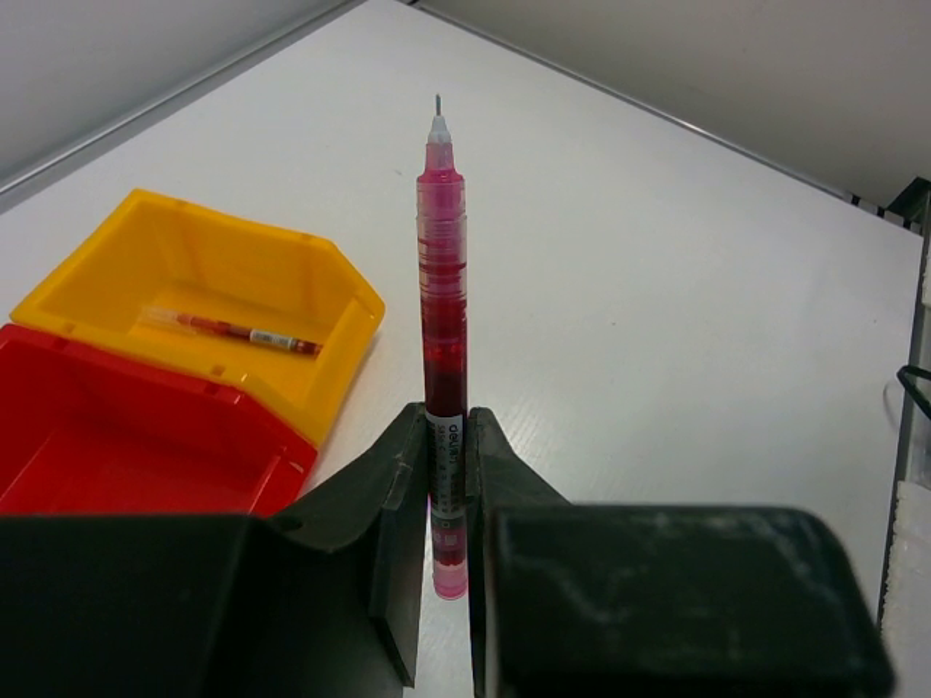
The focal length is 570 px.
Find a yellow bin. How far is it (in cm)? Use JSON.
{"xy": [163, 253], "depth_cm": 40.2}
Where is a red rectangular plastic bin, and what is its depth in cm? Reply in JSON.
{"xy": [105, 432], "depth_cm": 35.2}
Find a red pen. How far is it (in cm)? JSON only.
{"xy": [441, 185], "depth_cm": 10.5}
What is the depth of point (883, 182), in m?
0.66
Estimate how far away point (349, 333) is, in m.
0.38
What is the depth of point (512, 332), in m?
0.45
